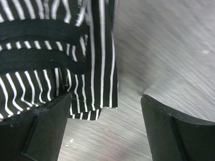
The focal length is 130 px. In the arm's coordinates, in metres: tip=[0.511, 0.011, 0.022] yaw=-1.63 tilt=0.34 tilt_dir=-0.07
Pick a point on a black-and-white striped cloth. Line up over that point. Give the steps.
Black-and-white striped cloth: at (50, 60)
Spot straight below the gripper: (105, 95)
Error right in the picture ≈ -0.051 m
Error up in the picture ≈ 0.045 m
Picture right, in the arm's axes = (cos(yaw), sin(yaw)) = (cos(-1.63), sin(-1.63)) = (-0.059, -0.998)
Picture up, in the arm's axes = (-sin(yaw), cos(yaw)) = (0.998, -0.059)
Move = error right · picture right + error up · picture up = -0.051 · (-0.059, -0.998) + 0.045 · (0.998, -0.059) = (0.048, 0.048) m
Goal = tip + move = (0.511, 0.011) + (0.048, 0.048) = (0.559, 0.059) m
Distance to move = √(0.048² + 0.048²) = 0.068 m
Lined up to begin with (within 0.02 m)? 0.068 ≥ 0.02, so no
